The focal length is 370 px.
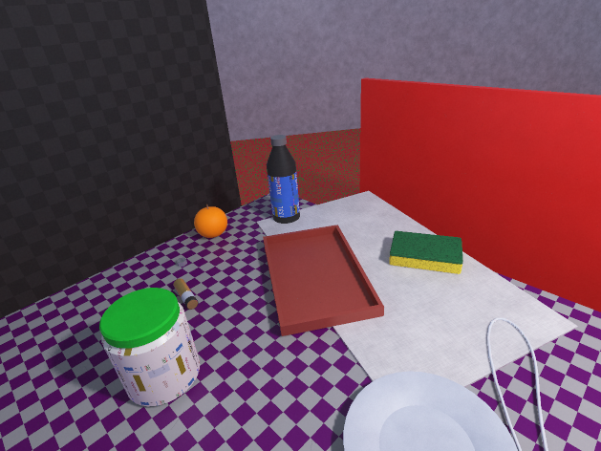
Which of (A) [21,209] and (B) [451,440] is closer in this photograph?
(B) [451,440]

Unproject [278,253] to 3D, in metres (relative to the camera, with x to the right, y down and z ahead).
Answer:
(-0.040, 0.051, 0.666)

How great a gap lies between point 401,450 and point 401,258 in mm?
303

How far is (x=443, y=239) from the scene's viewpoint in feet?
2.058

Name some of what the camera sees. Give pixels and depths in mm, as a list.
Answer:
- battery (185, 293): 569 mm
- bottle (283, 182): 717 mm
- jar (150, 346): 382 mm
- tray (318, 281): 590 mm

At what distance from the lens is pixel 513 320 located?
49.4 cm

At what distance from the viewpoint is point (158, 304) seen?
412mm

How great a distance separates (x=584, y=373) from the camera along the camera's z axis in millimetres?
423

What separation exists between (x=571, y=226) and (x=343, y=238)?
539 millimetres

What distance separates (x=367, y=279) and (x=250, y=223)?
31.7 cm

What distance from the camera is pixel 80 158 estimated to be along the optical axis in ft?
2.494

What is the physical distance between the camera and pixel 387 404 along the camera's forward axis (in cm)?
39.5

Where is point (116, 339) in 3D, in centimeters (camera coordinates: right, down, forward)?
(-18.7, 11.6, 37.2)

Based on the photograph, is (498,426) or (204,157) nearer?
(498,426)

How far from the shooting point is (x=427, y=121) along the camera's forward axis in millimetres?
945

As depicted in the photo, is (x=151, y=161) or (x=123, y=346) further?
(x=151, y=161)

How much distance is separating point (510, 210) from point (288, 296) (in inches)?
25.05

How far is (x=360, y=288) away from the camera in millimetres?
569
